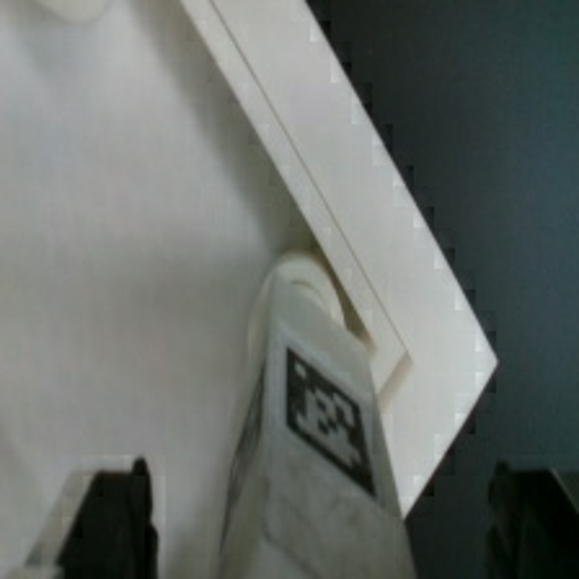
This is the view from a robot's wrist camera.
### Could you estimate how far point column 311, row 316 is from the camera?
Approx. 111 mm.

### Could you estimate how far point column 32, row 177 is from the camera?
Approx. 154 mm.

### Could you estimate how far point column 223, row 319 is from the camera?
Approx. 157 mm.

### Could you estimate how far point column 564, row 420 is from the camera?
Approx. 164 mm.

### Could you estimate how far point column 474, row 345 is from the camera?
Approx. 134 mm.

### Could you estimate how far point column 24, row 476 is from the camera?
Approx. 162 mm.

